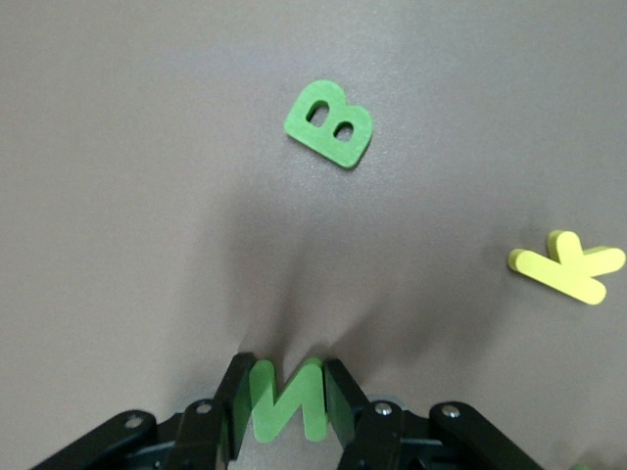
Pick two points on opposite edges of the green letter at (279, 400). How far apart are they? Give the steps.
Real size ≈ 2.8 cm
Endpoints: (251, 402), (324, 399)
Apparent size = √((324 - 251)² + (402 - 399)²) = 73 px
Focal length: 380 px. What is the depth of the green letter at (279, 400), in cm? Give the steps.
Distance = focal length × real size / apparent size = 380 × 2.8 / 73 = 14.6 cm
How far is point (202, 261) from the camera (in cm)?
15.4
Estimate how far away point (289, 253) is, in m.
0.151
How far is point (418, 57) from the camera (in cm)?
14.1
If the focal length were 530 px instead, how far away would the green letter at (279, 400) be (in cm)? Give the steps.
Distance = focal length × real size / apparent size = 530 × 2.8 / 73 = 20.3 cm
